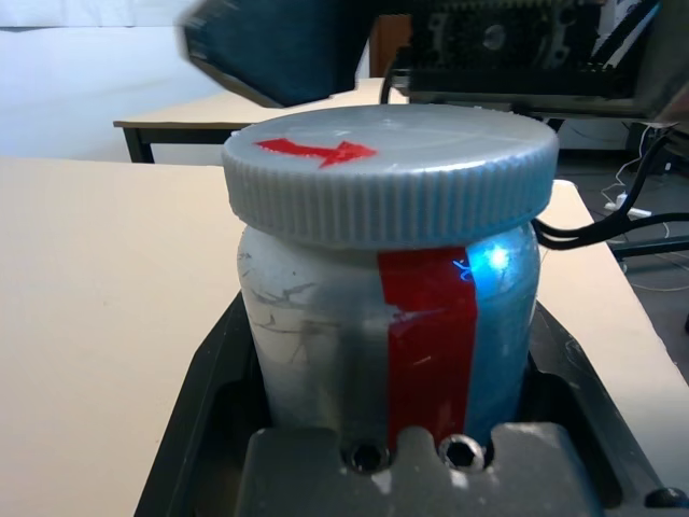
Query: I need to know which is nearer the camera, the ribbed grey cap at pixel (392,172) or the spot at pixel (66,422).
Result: the ribbed grey cap at pixel (392,172)
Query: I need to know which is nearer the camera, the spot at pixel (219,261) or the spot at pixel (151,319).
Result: the spot at pixel (151,319)
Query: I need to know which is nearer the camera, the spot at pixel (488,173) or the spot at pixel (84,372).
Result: the spot at pixel (488,173)
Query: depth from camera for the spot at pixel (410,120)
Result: 8.8 cm
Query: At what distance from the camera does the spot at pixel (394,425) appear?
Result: 7.4 cm
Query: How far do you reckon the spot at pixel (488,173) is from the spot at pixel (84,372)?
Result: 29.2 cm
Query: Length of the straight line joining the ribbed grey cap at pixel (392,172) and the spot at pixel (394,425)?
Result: 4.4 cm
